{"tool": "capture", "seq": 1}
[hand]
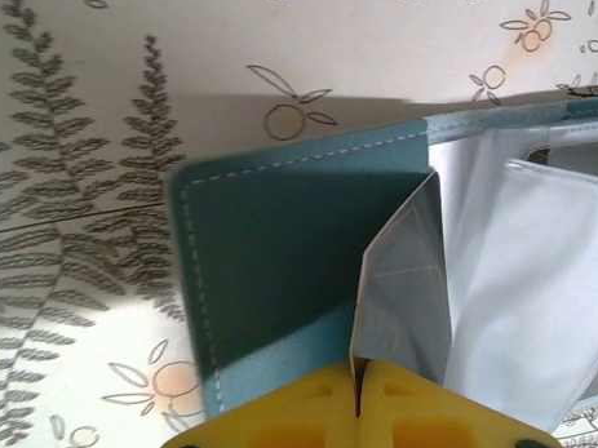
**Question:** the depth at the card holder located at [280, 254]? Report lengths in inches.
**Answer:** 4.3

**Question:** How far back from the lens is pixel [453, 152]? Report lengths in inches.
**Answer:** 4.6

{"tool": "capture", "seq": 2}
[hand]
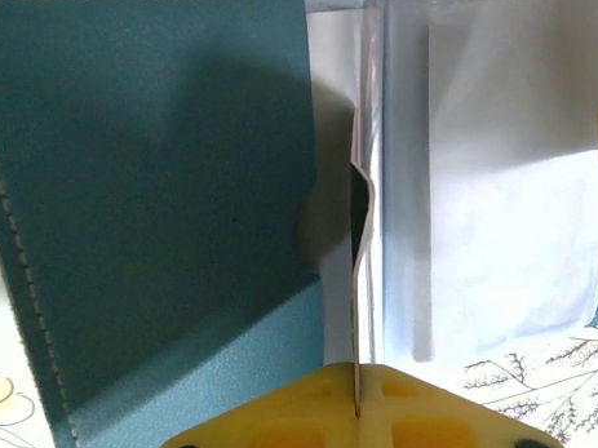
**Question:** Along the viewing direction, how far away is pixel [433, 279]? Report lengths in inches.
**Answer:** 4.8

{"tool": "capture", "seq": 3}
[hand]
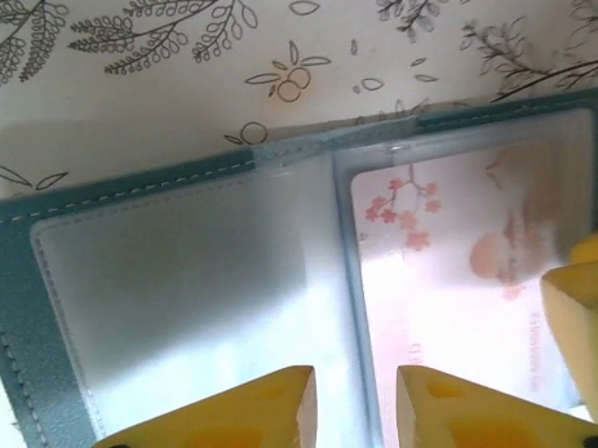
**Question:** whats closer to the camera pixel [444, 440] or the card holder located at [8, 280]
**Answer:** pixel [444, 440]

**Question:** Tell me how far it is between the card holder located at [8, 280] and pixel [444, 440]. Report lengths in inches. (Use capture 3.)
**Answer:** 4.0

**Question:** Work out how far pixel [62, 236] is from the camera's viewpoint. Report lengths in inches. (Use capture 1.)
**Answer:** 4.2

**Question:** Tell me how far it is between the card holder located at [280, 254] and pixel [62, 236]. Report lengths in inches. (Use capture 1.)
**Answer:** 1.7

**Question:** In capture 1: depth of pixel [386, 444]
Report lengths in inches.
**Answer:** 2.5

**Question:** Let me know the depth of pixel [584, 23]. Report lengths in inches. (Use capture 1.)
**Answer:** 4.6

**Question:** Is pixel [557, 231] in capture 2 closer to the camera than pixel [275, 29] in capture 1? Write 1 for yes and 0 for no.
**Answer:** 0

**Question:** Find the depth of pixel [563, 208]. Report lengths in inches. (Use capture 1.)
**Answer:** 4.4

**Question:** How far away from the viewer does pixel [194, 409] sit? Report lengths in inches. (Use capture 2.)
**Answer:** 4.9

